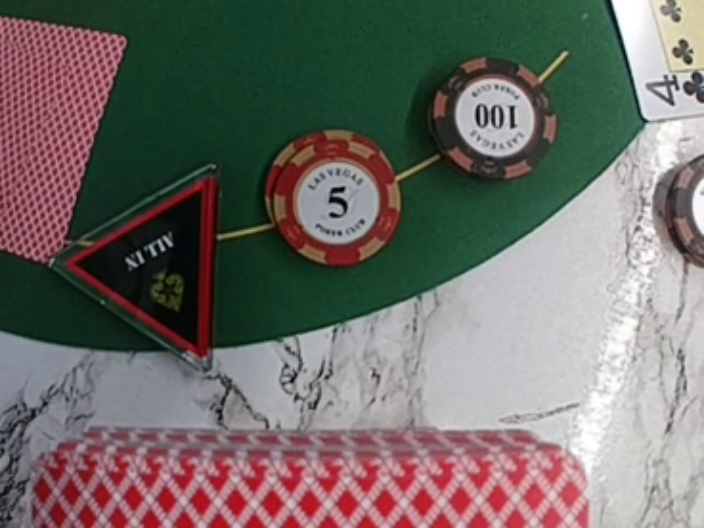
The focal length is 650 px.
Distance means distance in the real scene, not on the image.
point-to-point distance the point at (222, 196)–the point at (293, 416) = 8 cm
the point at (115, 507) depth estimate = 6 cm
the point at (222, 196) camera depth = 21 cm
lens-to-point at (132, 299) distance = 21 cm
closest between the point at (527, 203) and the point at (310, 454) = The point at (310, 454)
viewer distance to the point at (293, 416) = 21 cm
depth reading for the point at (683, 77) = 21 cm
